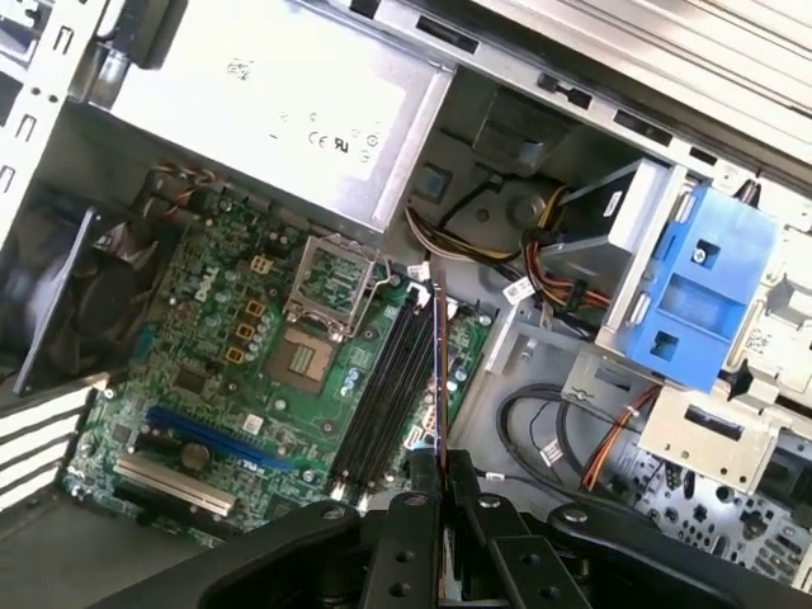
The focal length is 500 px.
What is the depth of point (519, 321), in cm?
35.2
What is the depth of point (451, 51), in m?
0.209
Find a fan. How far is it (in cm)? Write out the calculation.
Location: (80, 273)
Endpoints: (38, 390), (98, 210)
Span in pixels = √((98 - 38)² + (390 - 210)²) = 190 px
Actual span ≈ 9.0 cm
Depth = focal length · actual span / span in pixels = 500 · 9.0 / 190 = 23.7 cm
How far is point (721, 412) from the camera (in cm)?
22.9
